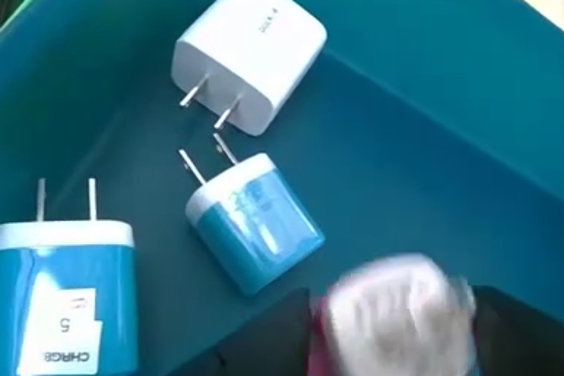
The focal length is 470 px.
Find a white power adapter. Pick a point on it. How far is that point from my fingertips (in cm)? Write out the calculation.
Where the fingertips would meet: pixel (397, 308), depth ≈ 11.0 cm
White power adapter: pixel (249, 47), depth ≈ 15.9 cm
Forward = object depth - fingertip depth = 15.9 - 11.0 = 4.9 cm
Right of the fingertips ≈ -4.5 cm
Down from the fingertips ≈ -7.9 cm
Straight-line distance = √(forward² + right² + down²) = √(4.9² + (-4.5)² + (-7.9)²) = 10.3 cm
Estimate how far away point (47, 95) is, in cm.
11.6
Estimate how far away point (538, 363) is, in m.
0.075
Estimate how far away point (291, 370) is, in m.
0.083
